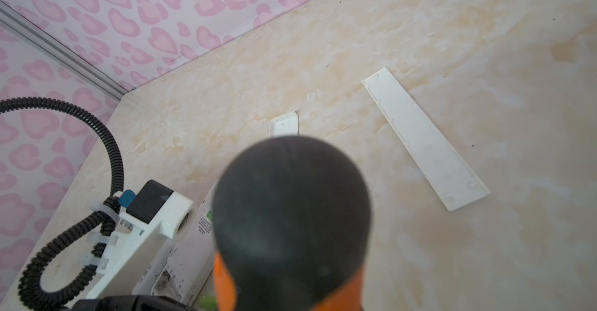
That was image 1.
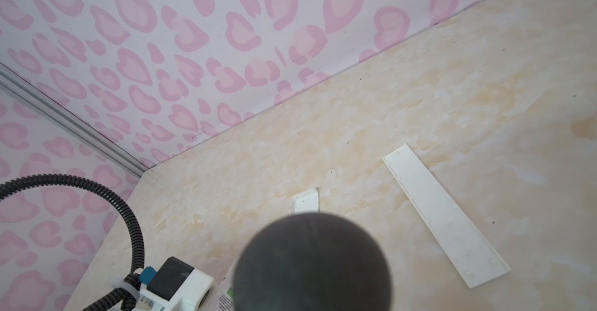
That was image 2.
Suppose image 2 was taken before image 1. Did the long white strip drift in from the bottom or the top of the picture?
the bottom

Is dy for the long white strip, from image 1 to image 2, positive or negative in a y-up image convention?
negative

